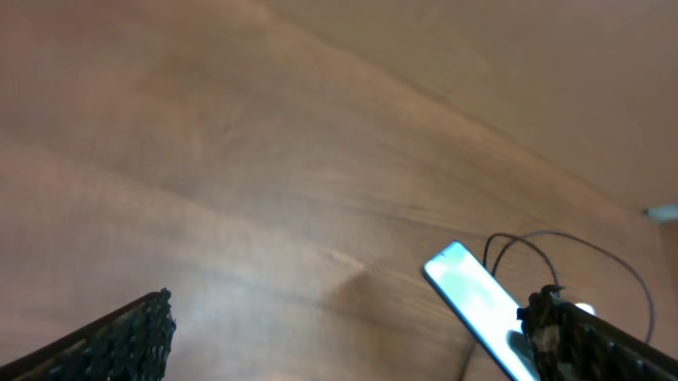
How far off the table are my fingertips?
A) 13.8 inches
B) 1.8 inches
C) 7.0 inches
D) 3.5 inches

A)

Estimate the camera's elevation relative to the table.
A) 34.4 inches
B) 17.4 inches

B)

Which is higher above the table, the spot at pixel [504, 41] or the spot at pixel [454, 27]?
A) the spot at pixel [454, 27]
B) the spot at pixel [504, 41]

B)

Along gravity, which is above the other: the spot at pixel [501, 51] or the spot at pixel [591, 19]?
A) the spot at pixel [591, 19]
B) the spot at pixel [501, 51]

A)

